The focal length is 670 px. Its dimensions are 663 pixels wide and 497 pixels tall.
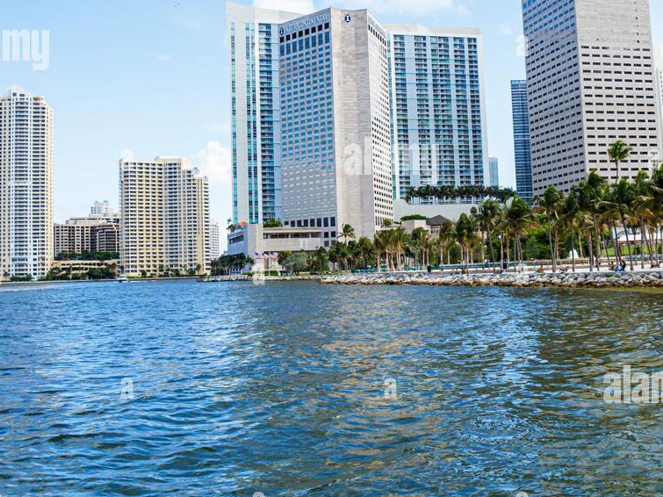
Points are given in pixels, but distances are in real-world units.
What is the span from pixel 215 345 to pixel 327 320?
1479 cm

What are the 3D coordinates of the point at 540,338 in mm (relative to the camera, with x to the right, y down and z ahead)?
(10316, 4434, 32775)

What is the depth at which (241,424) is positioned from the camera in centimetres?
1822

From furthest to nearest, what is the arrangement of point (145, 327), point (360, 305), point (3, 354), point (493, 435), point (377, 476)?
point (360, 305)
point (145, 327)
point (3, 354)
point (493, 435)
point (377, 476)

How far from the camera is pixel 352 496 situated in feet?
38.7

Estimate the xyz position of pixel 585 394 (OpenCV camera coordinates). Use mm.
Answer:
(7162, 4119, 18744)

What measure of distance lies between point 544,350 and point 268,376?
458 inches

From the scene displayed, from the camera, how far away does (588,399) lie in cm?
1811

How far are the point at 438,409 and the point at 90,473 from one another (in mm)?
8642

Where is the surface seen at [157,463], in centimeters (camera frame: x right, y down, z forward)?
(-361, 450, 1494)

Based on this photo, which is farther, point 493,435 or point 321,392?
point 321,392

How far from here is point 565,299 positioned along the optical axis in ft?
191

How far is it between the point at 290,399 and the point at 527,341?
15.2 meters

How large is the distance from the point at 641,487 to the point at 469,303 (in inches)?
2061

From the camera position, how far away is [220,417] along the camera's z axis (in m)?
19.3

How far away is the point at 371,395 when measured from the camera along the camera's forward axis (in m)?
20.9

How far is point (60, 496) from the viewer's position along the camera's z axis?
13.1 metres

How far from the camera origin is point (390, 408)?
18.8 metres

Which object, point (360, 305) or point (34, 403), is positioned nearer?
point (34, 403)

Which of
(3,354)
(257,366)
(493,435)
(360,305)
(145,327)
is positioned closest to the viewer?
(493,435)

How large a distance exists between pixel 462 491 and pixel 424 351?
1928 cm

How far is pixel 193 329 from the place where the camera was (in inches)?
2060

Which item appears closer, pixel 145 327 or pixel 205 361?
pixel 205 361
